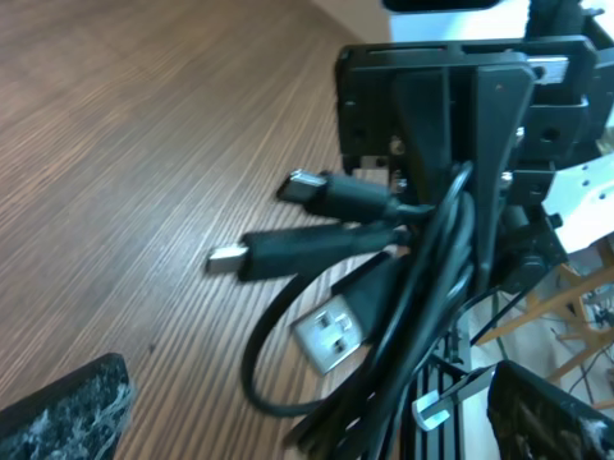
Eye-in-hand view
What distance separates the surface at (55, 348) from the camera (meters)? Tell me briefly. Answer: It's 0.259 m away.
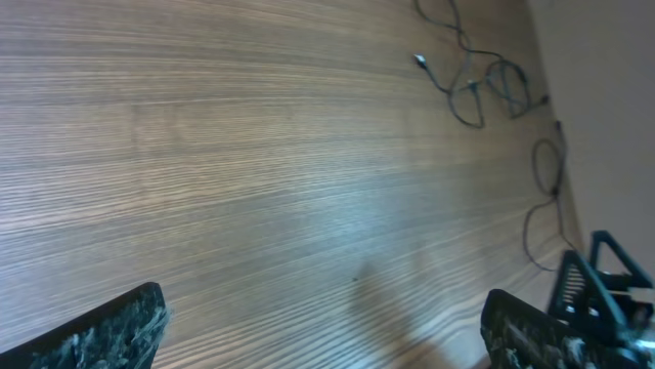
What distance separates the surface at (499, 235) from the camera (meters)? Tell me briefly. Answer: It's 0.620 m away.
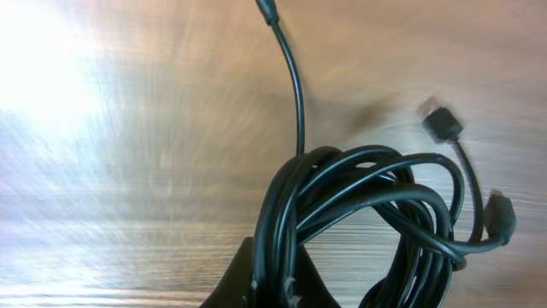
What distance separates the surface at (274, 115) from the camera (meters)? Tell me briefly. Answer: It's 0.164 m away.
